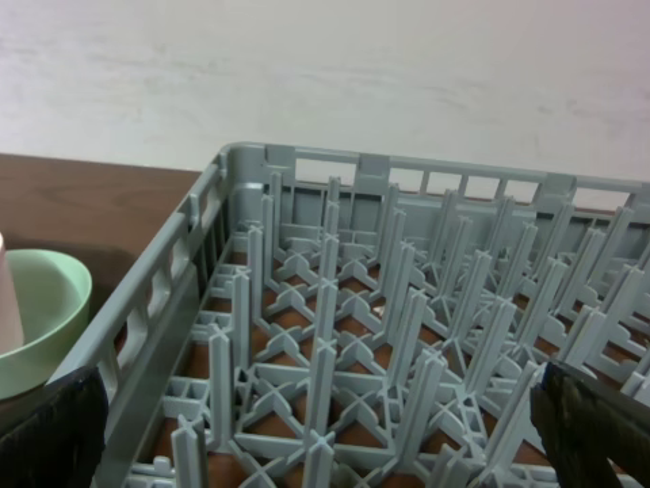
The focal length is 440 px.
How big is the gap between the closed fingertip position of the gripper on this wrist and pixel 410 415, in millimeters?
167

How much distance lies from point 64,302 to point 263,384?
17.0 cm

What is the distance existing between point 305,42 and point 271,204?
24.0cm

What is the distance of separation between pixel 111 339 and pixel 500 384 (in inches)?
9.94

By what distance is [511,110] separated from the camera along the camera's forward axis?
22.09 inches

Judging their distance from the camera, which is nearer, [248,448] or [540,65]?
[248,448]

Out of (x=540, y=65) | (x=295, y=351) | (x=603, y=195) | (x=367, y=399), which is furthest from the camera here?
(x=540, y=65)

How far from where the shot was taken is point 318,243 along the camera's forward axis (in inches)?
17.59

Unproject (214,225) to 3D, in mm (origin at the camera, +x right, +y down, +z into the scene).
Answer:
(-99, -16, 391)

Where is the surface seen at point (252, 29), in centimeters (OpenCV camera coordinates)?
(-8.8, -26.0, 52.7)

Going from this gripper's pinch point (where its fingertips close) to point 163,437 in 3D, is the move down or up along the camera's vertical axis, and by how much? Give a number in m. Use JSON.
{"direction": "down", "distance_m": 0.080}

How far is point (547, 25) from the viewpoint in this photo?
51.3cm

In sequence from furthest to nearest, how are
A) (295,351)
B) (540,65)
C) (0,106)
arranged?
(0,106), (540,65), (295,351)

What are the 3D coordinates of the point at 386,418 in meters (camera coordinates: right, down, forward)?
(0.038, 0.109, 0.275)

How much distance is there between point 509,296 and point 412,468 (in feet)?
0.676

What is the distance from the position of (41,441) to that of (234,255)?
36.3 centimetres

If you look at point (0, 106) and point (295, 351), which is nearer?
point (295, 351)

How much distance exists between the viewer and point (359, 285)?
407 mm

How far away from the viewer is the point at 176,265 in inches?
11.96

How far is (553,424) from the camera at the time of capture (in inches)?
3.35

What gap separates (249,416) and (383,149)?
0.420 metres

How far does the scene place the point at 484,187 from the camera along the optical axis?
612 mm

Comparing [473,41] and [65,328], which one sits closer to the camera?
[65,328]

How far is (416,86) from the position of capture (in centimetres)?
55.1

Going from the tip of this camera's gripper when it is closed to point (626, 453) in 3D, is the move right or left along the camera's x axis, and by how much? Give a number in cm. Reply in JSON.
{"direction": "right", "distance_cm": 4.8}

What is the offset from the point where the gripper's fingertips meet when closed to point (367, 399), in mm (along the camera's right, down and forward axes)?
(30, 66, 191)

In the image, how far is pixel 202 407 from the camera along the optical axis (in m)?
0.267
